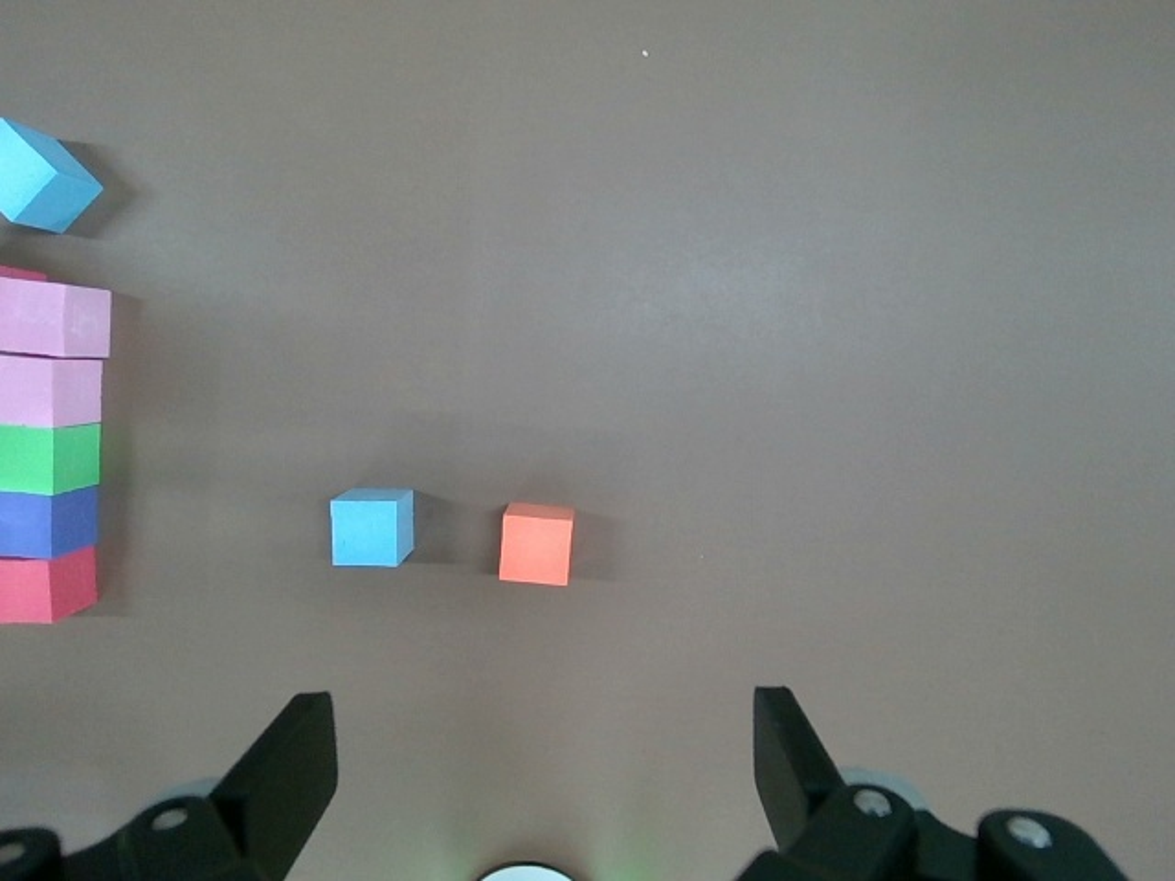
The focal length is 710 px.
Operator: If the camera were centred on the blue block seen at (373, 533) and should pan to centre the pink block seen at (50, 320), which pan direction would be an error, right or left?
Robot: Right.
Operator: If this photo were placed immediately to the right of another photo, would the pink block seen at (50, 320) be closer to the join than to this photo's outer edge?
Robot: Yes.
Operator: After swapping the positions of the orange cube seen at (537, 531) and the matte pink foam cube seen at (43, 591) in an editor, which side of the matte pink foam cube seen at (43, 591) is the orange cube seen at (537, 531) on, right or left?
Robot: Left.
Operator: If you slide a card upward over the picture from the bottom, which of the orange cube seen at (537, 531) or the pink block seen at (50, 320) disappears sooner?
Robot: The orange cube.
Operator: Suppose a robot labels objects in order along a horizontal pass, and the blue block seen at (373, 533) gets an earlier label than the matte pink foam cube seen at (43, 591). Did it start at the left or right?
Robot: Right.
